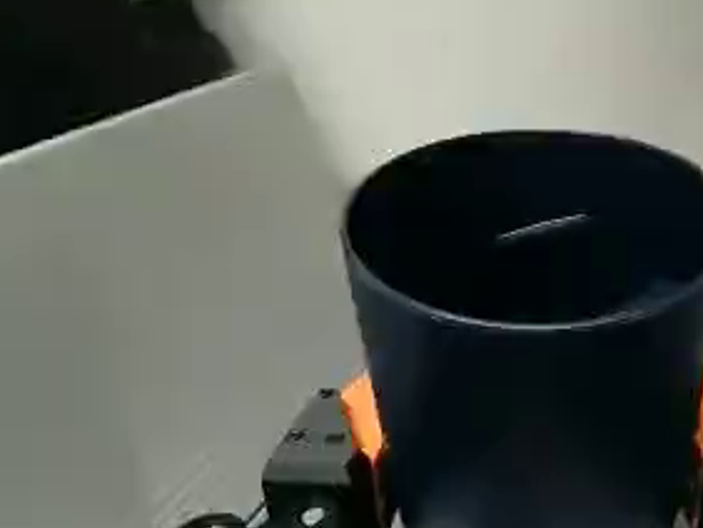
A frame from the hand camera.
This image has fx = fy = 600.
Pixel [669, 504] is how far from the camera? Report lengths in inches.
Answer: I'd say 4.1 in.
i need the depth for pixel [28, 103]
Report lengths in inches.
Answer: Maybe 17.0 in.
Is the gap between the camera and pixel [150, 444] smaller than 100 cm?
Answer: yes
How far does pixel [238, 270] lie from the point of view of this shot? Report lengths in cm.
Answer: About 49.5 cm.
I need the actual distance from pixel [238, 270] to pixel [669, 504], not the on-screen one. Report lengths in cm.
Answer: 41.7 cm or so.
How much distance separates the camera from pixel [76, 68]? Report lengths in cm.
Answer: 45.3 cm or so.
